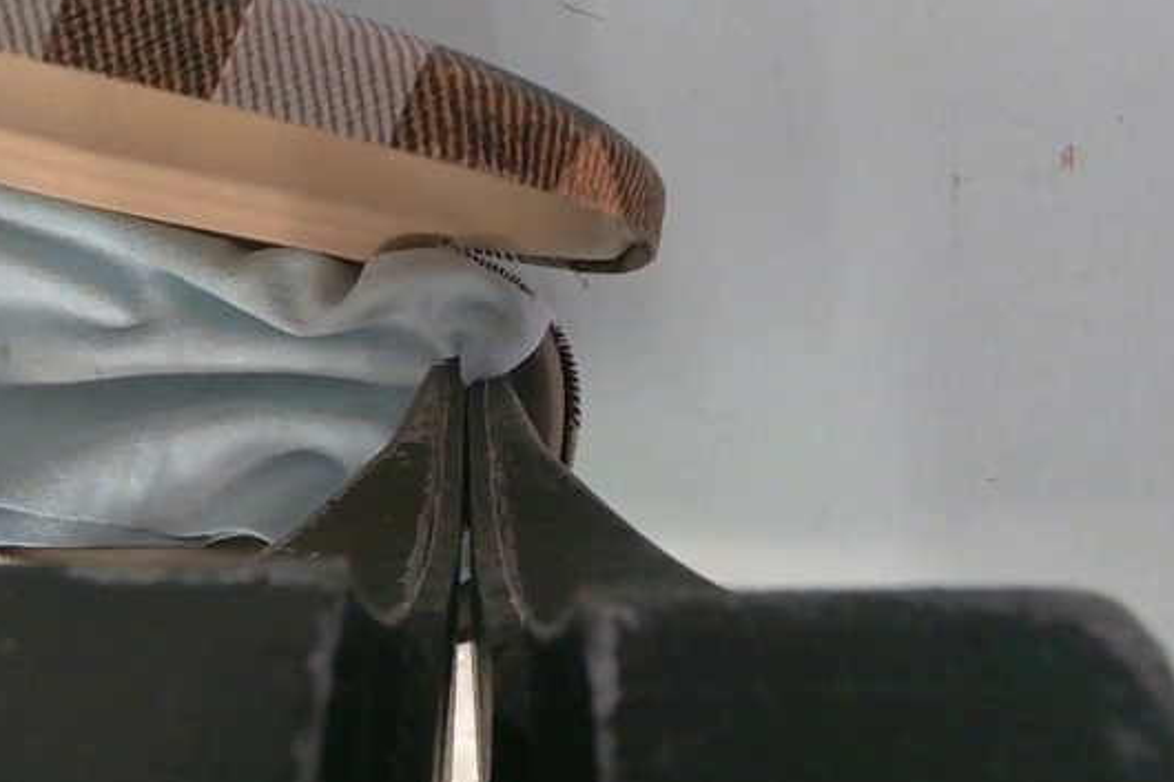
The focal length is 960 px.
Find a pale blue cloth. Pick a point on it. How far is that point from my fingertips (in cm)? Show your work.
Where the fingertips would meet: pixel (465, 392), depth ≈ 14.9 cm
Pale blue cloth: pixel (111, 382), depth ≈ 15.3 cm
Ahead = object depth - fingertip depth = 15.3 - 14.9 = 0.4 cm
Right of the fingertips ≈ -5.7 cm
Down from the fingertips ≈ -0.1 cm
Distance = √(ahead² + right² + down²) = √(0.4² + (-5.7)² + (-0.1)²) = 5.7 cm
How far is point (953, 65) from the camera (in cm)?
14.7
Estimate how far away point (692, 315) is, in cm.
15.6
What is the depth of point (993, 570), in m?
0.155
